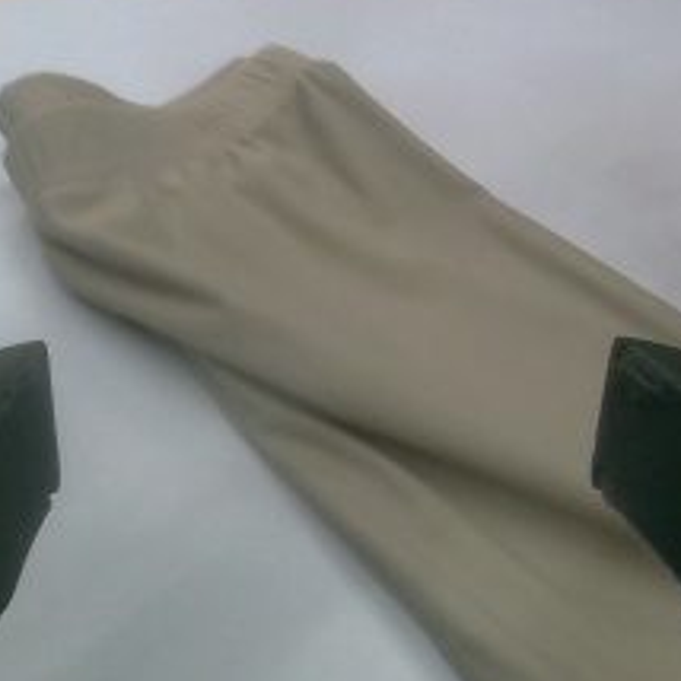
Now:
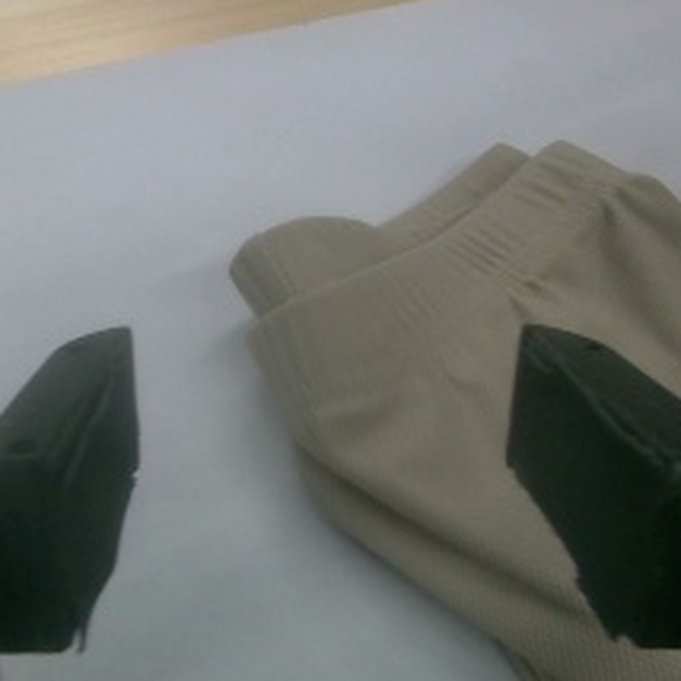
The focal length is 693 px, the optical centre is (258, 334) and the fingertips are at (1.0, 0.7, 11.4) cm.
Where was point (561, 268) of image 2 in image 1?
[267, 129]
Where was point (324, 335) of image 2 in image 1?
[49, 142]
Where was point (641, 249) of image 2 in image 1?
[326, 114]
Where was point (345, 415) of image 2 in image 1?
[65, 195]
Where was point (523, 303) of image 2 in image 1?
[236, 153]
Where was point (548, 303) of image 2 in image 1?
[257, 154]
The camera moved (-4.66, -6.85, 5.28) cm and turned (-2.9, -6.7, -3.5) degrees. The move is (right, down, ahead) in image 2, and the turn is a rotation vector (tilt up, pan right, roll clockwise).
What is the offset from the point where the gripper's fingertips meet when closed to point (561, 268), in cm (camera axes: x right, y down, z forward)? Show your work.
Match in image 1: (267, 129)
Lens distortion: small
Without the rotation = (267, 129) rotated by (2.9, 6.7, 3.5) degrees = (363, 92)
Parallax in x = 363 − 561 = -198 px
Pixels from centre = 363 − 258 = 105 px
Depth = (focal length × move right − pixels from centre × move ahead) ÷ parallax = (693 × (-4.66) − 105 × 5.28) ÷ (-198) = (-3229.38 − 554.4) ÷ (-198) = -3783.78 ÷ (-198) = 19.1 cm
Right of the camera = (x − centre x) × depth ÷ focal length = (561 − 258) × 19.1 ÷ 693 = 8.4 cm
Down from the camera = (y − centre y) × depth ÷ focal length = (268 − 334) × 19.1 ÷ 693 = -1.8 cm
From the fingertips = (right, down, depth) − fingertips = (8.4, -1.8, 19.1) − (1.0, 0.7, 11.4) = (7.4, -2.5, 7.7) cm
Would closing now pinch that exact spot? no
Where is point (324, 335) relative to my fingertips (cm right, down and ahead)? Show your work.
Match in image 1: (49, 142)
Lens distortion: small
Without the rotation = (49, 142) rotated by (2.9, 6.7, 3.5) degrees = (145, 99)
Parallax in y = 99 − 335 = -236 px
Pixels from centre = 99 − 334 = -235 px
Depth = (focal length × move down − pixels from centre × move ahead) ÷ parallax = (693 × (-6.85) − (-235) × 5.28) ÷ (-236) = (-4747.05 − (-1240.8)) ÷ (-236) = -3506.25 ÷ (-236) = 14.9 cm
Right of the camera = (x − centre x) × depth ÷ focal length = (324 − 258) × 14.9 ÷ 693 = 1.4 cm
Down from the camera = (y − centre y) × depth ÷ focal length = (335 − 334) × 14.9 ÷ 693 = 0.0 cm
From the fingertips = (right, down, depth) − fingertips = (1.4, 0.0, 14.9) − (1.0, 0.7, 11.4) = (0.4, -0.7, 3.5) cm
Would closing now pinch that exact spot? no
